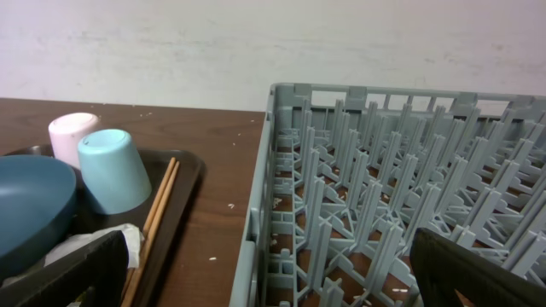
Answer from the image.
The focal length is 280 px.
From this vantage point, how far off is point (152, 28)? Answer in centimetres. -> 54.1 cm
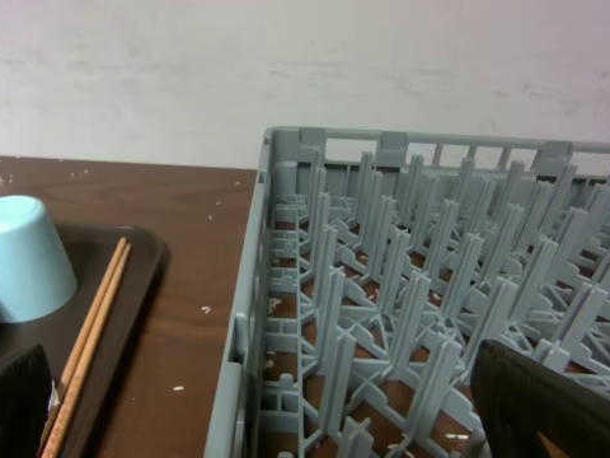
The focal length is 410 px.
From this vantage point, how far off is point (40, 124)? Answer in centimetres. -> 56.5 cm
